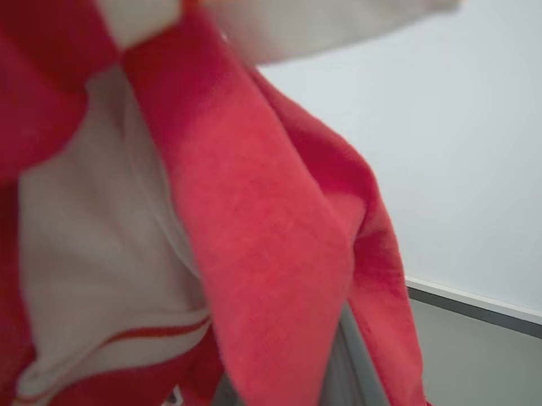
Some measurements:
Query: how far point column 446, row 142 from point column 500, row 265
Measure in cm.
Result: 29.5 cm
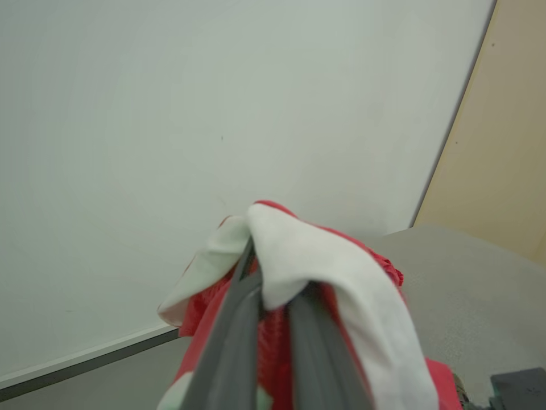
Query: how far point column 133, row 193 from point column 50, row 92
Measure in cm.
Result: 22.4 cm
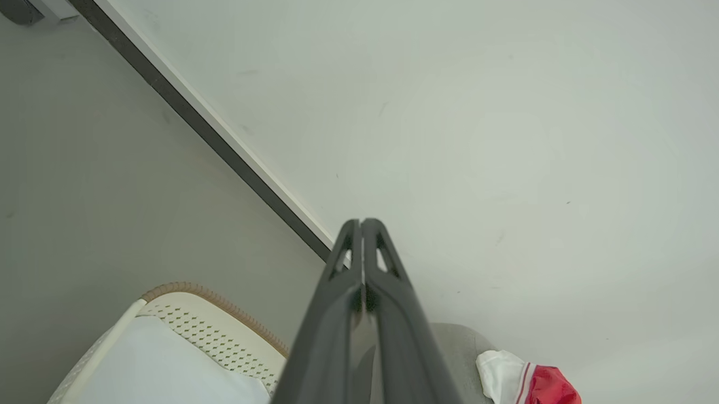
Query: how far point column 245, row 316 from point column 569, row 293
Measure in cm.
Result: 83.8 cm
